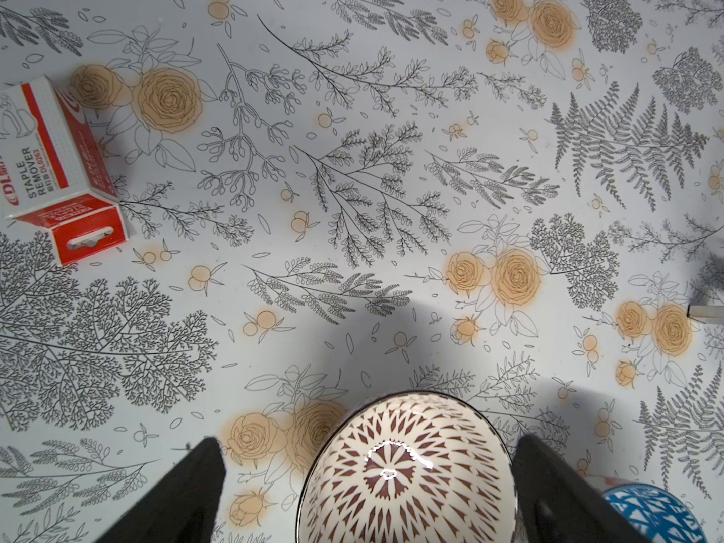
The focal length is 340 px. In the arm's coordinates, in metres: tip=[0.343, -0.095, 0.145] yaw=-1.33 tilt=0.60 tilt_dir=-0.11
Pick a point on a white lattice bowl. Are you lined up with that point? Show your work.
White lattice bowl: at (408, 490)
Going straight down, the gripper lands at: (319, 361)
Offset right in the image ~ 0.055 m
Offset up in the image ~ -0.074 m
Image right, in the arm's axes = (cos(yaw), sin(yaw)) = (cos(-1.33), sin(-1.33)) = (0.238, -0.971)
Image up, in the arm's axes = (-sin(yaw), cos(yaw)) = (0.971, 0.238)
Move = offset right * image right + offset up * image up = 0.055 * (0.238, -0.971) + (-0.074) * (0.971, 0.238) = (-0.059, -0.071) m
Goal = tip + move = (0.343, -0.095) + (-0.059, -0.071) = (0.284, -0.166) m
Length of the move = sqrt((-0.059)**2 + (-0.071)**2) = 0.092 m
Lined up (within 0.02 m)? 0.092 >= 0.02, so no
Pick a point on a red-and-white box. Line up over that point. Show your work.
Red-and-white box: at (28, 125)
Going straight down, the gripper lands at: (319, 361)
Offset right in the image ~ -0.148 m
Offset up in the image ~ 0.121 m
Image right, in the arm's axes = (cos(yaw), sin(yaw)) = (cos(-1.33), sin(-1.33)) = (0.238, -0.971)
Image up, in the arm's axes = (-sin(yaw), cos(yaw)) = (0.971, 0.238)
Move = offset right * image right + offset up * image up = -0.148 * (0.238, -0.971) + 0.121 * (0.971, 0.238) = (0.082, 0.173) m
Goal = tip + move = (0.343, -0.095) + (0.082, 0.173) = (0.425, 0.078) m
Length of the move = sqrt(0.082**2 + 0.173**2) = 0.191 m
Lined up before the move (within 0.02 m)? 0.191 >= 0.02, so no
